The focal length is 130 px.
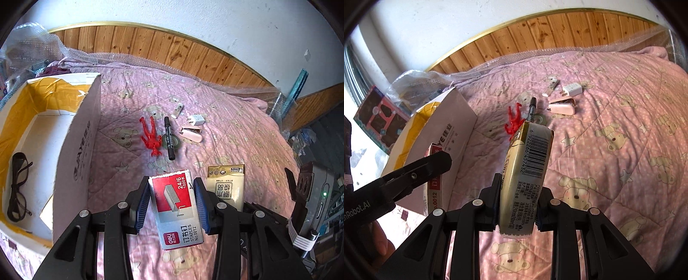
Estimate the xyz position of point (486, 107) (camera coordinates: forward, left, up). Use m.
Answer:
(0.409, 0.089, 0.114)

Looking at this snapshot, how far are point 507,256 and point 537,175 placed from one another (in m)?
0.160

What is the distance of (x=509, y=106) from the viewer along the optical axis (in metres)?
0.362

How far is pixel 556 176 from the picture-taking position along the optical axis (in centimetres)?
19.5

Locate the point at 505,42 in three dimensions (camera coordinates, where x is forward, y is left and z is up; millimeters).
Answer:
(502, 41, 482)

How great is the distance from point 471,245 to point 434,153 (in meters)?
0.079

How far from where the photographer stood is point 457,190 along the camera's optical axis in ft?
0.818

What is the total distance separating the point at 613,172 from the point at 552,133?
15.1cm

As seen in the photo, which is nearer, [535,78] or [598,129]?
[598,129]

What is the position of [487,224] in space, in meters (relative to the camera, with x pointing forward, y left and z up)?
(0.066, 0.016, -0.047)

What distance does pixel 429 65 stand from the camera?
0.612 metres

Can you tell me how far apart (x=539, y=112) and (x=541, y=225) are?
0.268 metres

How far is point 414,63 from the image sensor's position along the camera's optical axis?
1.929ft

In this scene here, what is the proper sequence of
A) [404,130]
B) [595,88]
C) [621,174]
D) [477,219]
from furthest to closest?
1. [404,130]
2. [595,88]
3. [621,174]
4. [477,219]

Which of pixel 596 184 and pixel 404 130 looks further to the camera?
pixel 404 130

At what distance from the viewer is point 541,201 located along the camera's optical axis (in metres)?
0.082

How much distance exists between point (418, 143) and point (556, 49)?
0.642m

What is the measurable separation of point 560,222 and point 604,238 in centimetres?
3.1

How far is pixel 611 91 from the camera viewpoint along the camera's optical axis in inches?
10.02

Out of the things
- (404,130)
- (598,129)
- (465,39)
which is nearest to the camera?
(598,129)

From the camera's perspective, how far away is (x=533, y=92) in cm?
36.0

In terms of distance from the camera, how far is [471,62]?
1.980 ft
